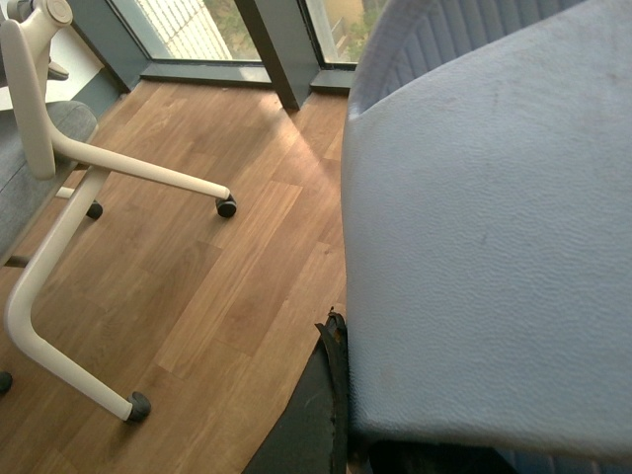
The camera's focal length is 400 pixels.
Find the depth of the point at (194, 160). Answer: The point at (194, 160) sits about 117.9 centimeters away.
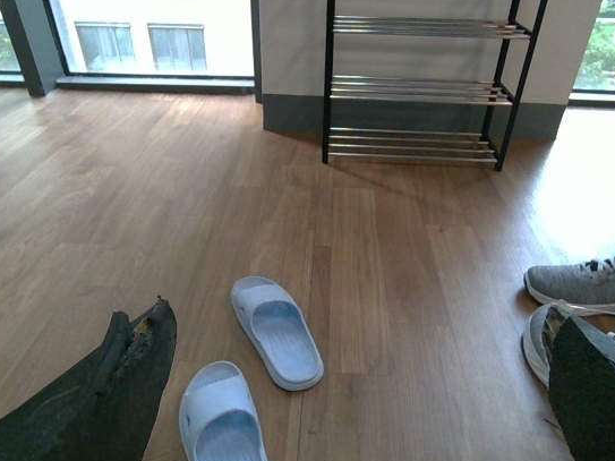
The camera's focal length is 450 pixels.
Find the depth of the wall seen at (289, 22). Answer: The wall seen at (289, 22) sits about 121.9 centimeters away.
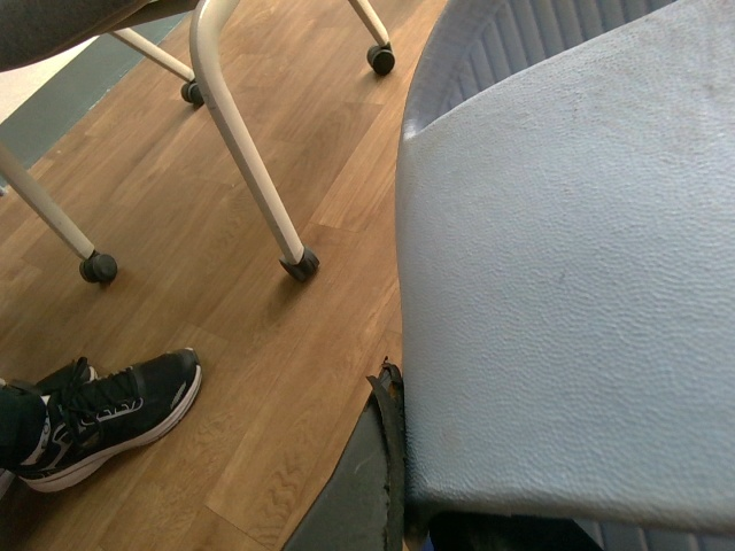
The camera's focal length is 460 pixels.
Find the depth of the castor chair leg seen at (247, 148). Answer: The castor chair leg seen at (247, 148) sits about 53.4 centimeters away.
